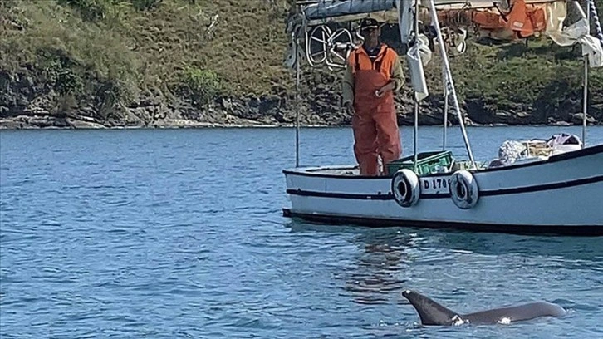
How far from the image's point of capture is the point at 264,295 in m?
16.7

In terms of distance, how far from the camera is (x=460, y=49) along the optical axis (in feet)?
79.8

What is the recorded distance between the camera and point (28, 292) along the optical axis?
56.3ft

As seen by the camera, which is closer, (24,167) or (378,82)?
(378,82)

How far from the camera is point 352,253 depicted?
20.0 metres

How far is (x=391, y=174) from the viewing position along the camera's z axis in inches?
855

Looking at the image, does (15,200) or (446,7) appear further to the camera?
(15,200)

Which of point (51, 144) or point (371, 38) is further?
point (51, 144)

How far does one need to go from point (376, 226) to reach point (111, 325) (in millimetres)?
8072

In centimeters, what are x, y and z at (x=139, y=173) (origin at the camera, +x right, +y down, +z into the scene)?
(-519, 12, 4406)

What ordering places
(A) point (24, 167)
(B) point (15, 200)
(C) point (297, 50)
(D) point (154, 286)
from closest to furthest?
(D) point (154, 286) → (C) point (297, 50) → (B) point (15, 200) → (A) point (24, 167)

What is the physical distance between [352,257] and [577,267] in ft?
11.3

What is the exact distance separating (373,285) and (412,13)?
575 cm

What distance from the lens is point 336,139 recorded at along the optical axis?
71.0m

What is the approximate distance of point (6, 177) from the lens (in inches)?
1661

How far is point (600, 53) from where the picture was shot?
21328 mm

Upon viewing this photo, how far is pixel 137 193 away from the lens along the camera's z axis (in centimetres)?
3525

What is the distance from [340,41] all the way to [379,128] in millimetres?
5800

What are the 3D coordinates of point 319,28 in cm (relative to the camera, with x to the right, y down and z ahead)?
(33, -258, 2514)

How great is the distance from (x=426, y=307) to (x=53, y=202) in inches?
796

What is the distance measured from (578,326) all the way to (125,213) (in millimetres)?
16838

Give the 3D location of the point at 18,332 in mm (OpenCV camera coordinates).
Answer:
(-3028, 1747, 14680)

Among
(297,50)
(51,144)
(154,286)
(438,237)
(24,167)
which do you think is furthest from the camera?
(51,144)
